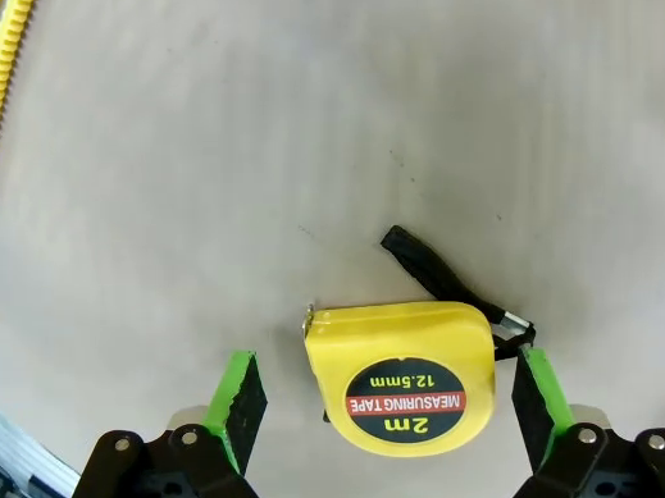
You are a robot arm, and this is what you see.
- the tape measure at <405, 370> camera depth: 13.9 centimetres
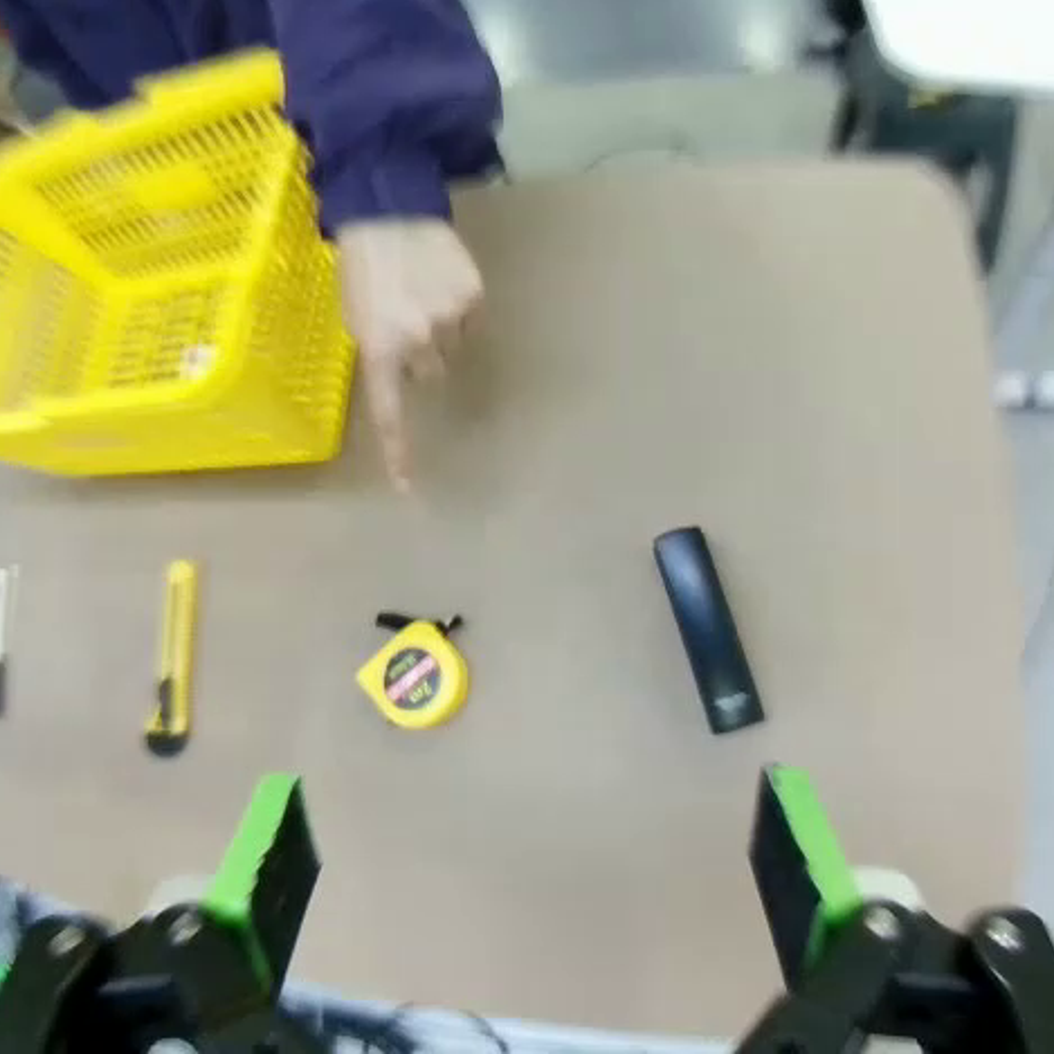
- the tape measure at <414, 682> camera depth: 49.5 centimetres
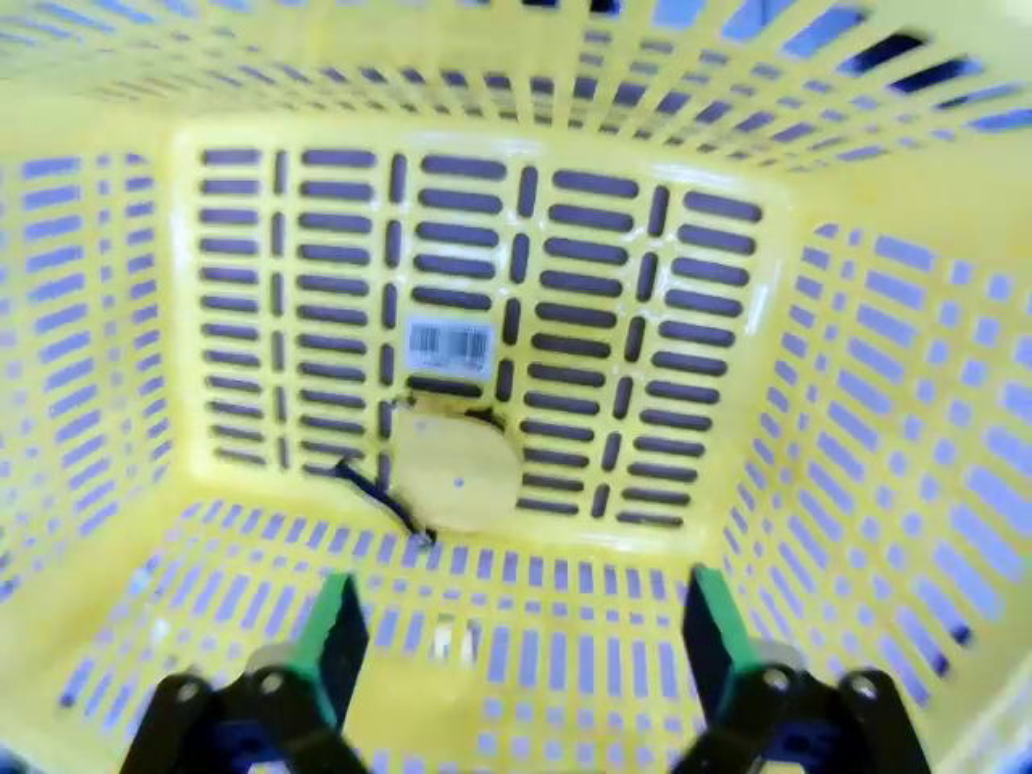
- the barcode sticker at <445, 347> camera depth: 25.3 centimetres
